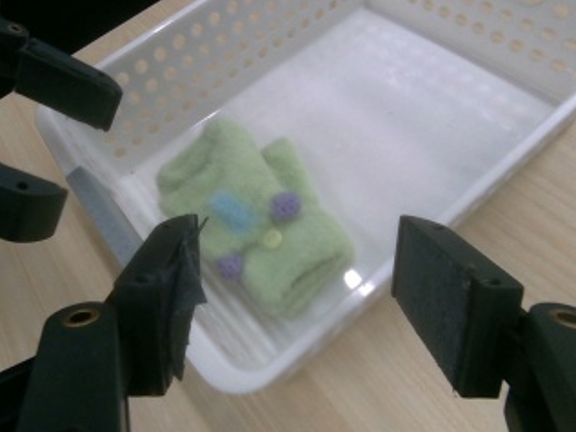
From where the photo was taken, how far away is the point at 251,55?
0.984ft

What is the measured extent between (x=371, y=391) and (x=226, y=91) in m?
0.230

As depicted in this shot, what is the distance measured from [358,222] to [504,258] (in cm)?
8.2

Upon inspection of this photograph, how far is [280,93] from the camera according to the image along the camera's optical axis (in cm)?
30.7

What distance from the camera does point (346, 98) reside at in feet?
0.968

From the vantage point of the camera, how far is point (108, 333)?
59mm

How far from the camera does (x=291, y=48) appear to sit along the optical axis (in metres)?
0.319

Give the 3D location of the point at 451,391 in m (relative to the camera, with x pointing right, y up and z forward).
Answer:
(0.081, -0.087, 0.202)

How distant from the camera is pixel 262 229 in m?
0.207

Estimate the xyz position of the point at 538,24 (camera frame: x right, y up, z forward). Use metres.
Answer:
(0.155, 0.119, 0.255)

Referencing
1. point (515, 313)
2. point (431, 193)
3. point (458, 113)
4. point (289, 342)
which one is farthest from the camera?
point (458, 113)

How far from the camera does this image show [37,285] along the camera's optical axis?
10.17 inches

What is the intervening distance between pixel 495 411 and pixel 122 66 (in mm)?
279

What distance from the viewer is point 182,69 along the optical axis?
268mm

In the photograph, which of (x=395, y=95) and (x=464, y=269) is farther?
(x=395, y=95)

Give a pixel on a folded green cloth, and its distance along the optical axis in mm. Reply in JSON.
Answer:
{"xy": [258, 224], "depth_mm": 205}

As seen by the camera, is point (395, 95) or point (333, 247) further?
point (395, 95)

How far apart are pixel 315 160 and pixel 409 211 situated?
2.80 inches
